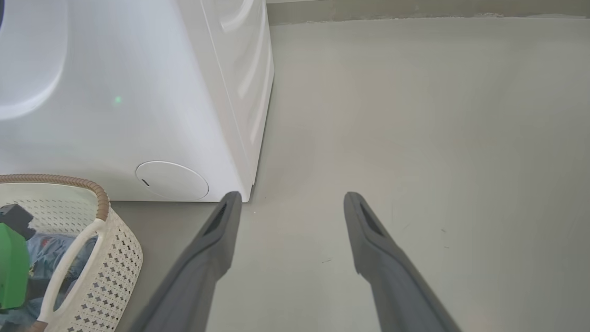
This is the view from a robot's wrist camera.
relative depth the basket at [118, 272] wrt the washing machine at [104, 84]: 7.4 centimeters
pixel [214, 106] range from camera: 26.4 centimeters
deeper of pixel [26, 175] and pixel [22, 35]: pixel [26, 175]
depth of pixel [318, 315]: 33.2 centimeters
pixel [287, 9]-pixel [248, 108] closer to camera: pixel [248, 108]
